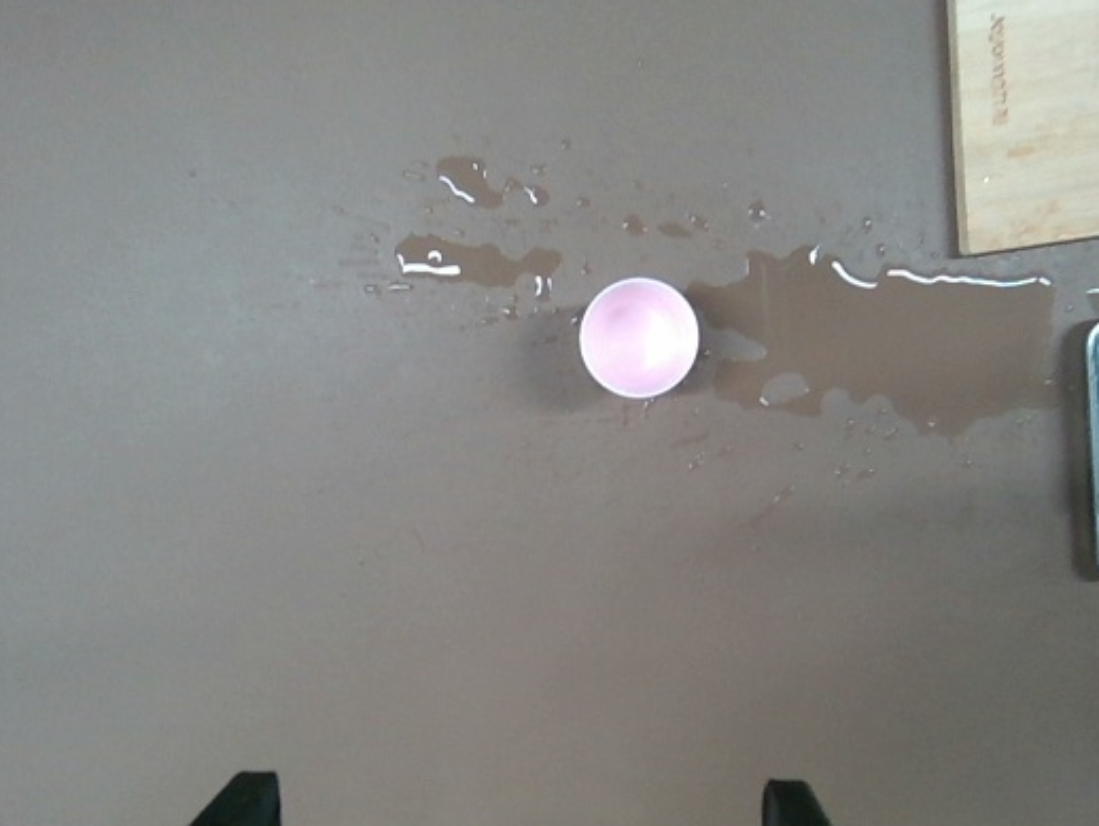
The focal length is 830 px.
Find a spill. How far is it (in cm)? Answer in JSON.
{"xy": [953, 347], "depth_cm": 61.5}
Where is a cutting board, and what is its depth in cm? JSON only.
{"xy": [1074, 143], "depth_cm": 57.0}
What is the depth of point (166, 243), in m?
0.603
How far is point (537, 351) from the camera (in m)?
0.618
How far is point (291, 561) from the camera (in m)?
0.655
